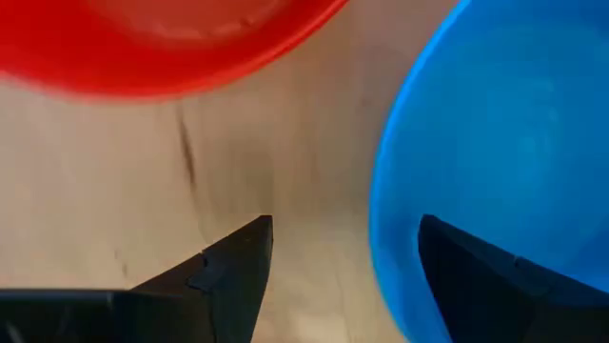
Question: A puck slides from the red bowl seen at x=166, y=40 horizontally toward the left border of the image. Will it go over the image's central vertical line?
Answer: no

Question: To set a sponge in the opposite half of the image from the part of the red bowl seen at x=166, y=40, should the robot put it in the left or right half?
Answer: right

Question: Where should a highlight box go to cover the inner blue bowl seen at x=495, y=143, left or right?
Answer: right

